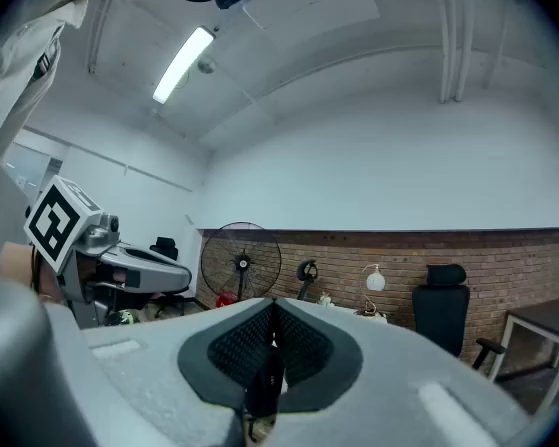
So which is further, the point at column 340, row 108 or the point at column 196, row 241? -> the point at column 196, row 241
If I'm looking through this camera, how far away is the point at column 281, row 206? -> 1.70m
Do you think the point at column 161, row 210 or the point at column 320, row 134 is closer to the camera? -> the point at column 320, row 134
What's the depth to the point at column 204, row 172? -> 2.99m
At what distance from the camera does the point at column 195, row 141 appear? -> 2.73m
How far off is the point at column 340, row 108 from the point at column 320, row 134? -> 0.45m
